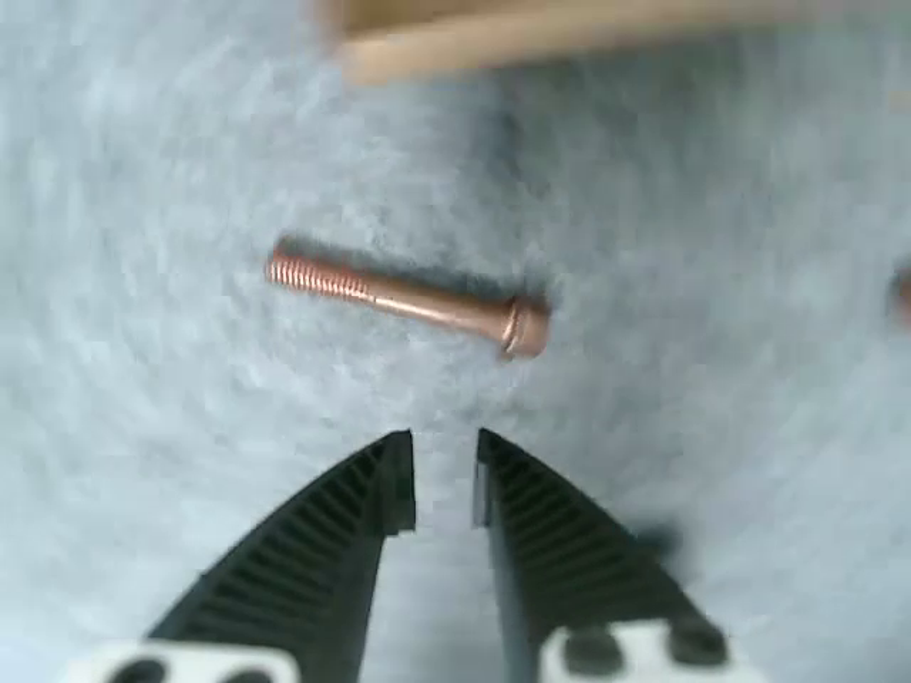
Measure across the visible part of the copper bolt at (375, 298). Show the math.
Actual size ≈ 7.9 cm
Endpoints: (266, 276), (546, 333)
Size in pixels = sqrt((546 - 266)^2 + (333 - 276)^2) = 286 px
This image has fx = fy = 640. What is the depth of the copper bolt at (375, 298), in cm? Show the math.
Depth = focal length * actual size / size in pixels = 640 * 7.9 / 286 = 17.7 cm
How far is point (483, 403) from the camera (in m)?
0.193
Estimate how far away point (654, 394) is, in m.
0.193
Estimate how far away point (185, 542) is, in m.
0.213
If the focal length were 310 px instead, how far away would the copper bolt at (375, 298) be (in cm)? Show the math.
Depth = focal length * actual size / size in pixels = 310 * 7.9 / 286 = 8.6 cm
